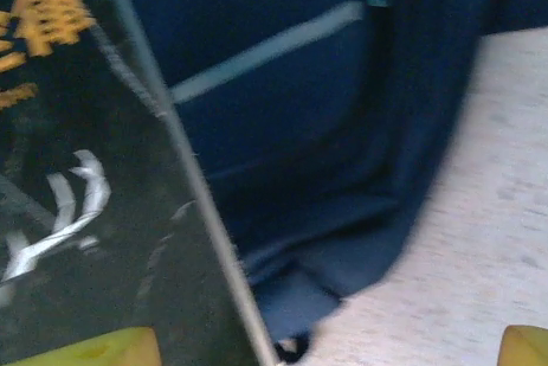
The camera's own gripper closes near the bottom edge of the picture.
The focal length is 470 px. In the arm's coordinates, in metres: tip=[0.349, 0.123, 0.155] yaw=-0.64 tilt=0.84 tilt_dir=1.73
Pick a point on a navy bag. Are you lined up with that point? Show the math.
Navy bag: at (315, 20)
Spot straight below the gripper: (534, 276)
Offset right in the picture ≈ -0.079 m
Offset up in the picture ≈ 0.123 m
Picture right, in the arm's axes = (cos(yaw), sin(yaw)) = (cos(-0.64), sin(-0.64)) = (0.802, -0.597)
Picture up, in the arm's axes = (-sin(yaw), cos(yaw)) = (0.597, 0.802)
Move = offset right · picture right + offset up · picture up = -0.079 · (0.802, -0.597) + 0.123 · (0.597, 0.802) = (0.010, 0.146) m
Target = tip + move = (0.349, 0.123) + (0.010, 0.146) = (0.359, 0.269) m
Distance to move = √(0.010² + 0.146²) = 0.146 m
Lined up (within 0.02 m)? 0.146 ≥ 0.02, so no
